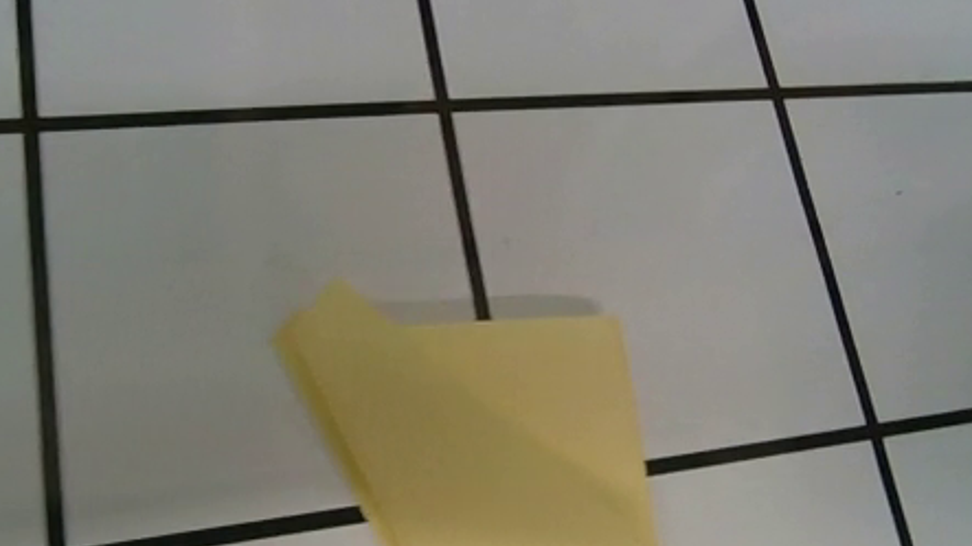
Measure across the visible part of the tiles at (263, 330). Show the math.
Physical span ≈ 9.3 cm
Edge pixels: (252, 127), (273, 511)
Apparent span = √((273 - 252)² + (511 - 127)²) = 385 px
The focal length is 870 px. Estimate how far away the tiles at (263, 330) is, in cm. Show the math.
Depth = focal length · physical span / apparent span = 870 · 9.3 / 385 = 21.0 cm
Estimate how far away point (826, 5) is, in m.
0.263
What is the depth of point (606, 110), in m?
0.236
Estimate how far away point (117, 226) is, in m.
0.199
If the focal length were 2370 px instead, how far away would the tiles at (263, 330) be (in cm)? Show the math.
Depth = focal length · physical span / apparent span = 2370 · 9.3 / 385 = 57.2 cm
